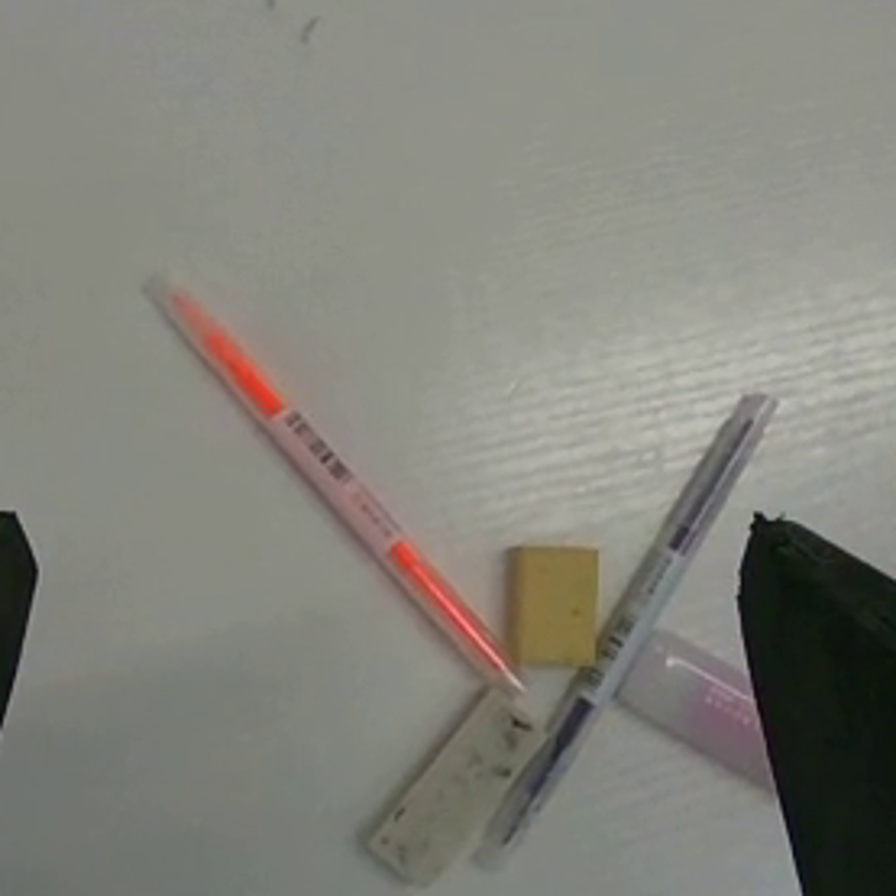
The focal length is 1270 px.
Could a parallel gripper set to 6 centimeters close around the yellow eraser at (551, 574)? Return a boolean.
true
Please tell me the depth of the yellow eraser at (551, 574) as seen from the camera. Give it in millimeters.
353 millimeters
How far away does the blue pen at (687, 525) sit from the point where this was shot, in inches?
14.2 inches
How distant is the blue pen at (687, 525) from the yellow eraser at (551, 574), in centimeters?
4.2 centimeters
